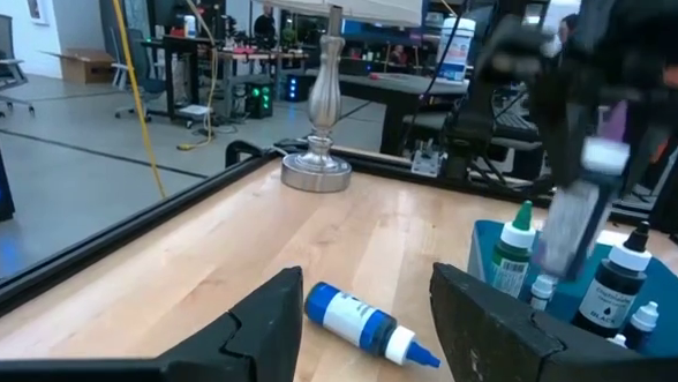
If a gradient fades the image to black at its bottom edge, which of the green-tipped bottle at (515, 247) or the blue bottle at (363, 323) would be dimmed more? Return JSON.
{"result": "the blue bottle"}
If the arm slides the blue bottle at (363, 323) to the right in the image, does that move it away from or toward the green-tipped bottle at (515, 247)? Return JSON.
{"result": "toward"}
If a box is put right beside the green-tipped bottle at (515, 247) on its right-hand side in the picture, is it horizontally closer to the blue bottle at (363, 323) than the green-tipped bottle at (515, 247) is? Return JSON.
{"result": "no"}
